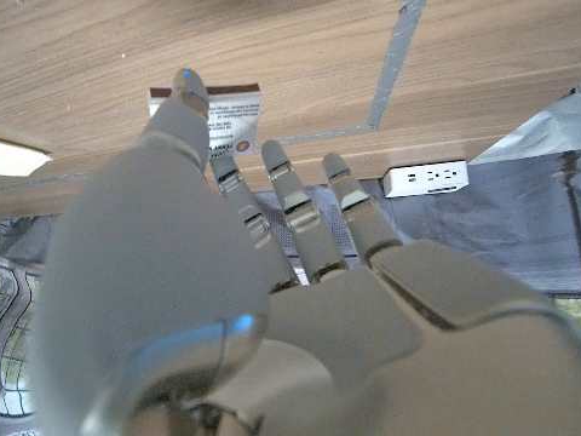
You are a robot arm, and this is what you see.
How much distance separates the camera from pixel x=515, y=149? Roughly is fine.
60cm
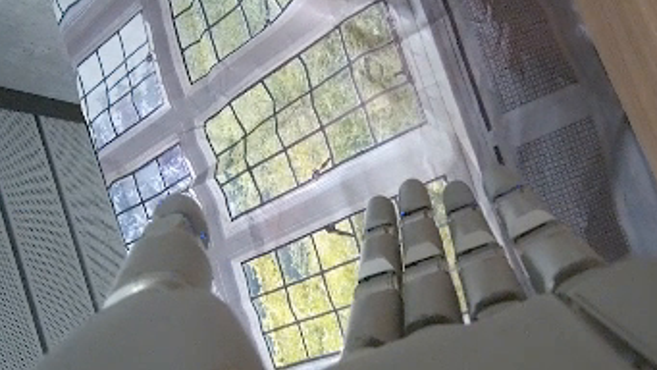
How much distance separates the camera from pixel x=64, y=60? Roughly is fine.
160cm
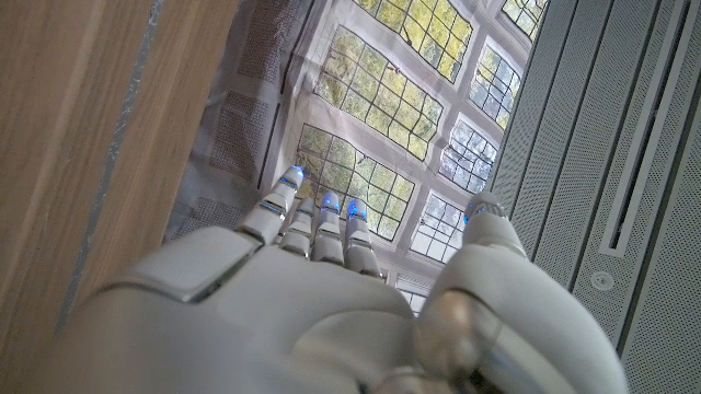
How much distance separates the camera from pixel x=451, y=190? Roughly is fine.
75cm
